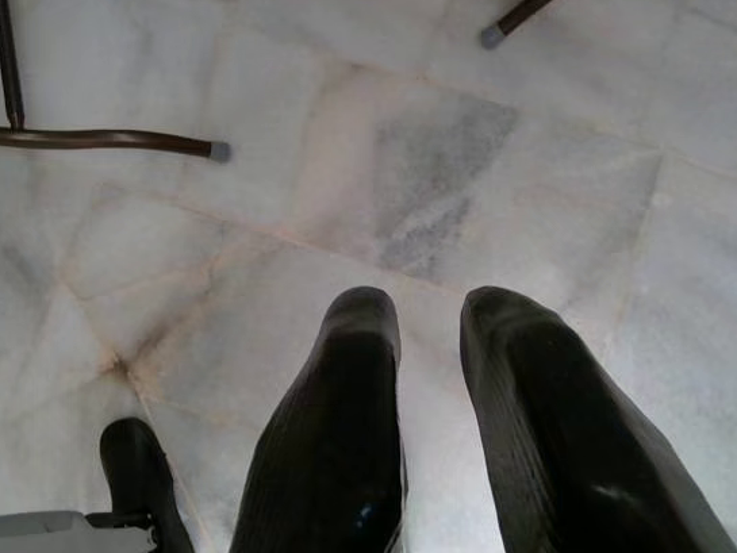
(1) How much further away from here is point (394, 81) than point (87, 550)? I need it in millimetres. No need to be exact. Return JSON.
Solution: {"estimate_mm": 259}
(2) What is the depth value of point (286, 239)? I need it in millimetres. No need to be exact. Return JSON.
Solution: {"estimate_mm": 694}
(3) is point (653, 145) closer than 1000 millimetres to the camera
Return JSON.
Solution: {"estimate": true}
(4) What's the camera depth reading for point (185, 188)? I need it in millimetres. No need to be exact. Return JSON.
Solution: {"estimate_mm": 715}
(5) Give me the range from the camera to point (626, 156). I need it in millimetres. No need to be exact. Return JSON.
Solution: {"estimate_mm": 687}
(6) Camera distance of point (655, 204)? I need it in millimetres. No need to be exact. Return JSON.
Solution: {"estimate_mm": 676}
